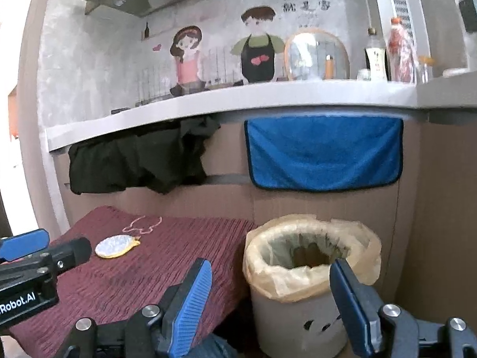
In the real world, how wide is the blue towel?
approx. 6.7 inches
